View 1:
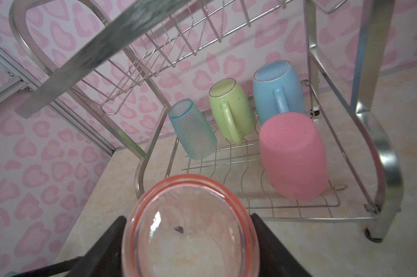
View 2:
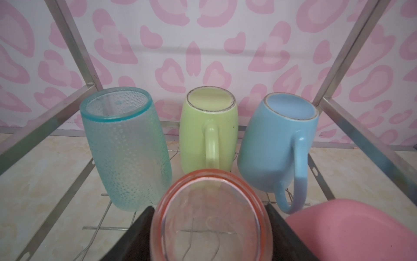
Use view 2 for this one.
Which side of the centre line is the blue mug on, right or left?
right
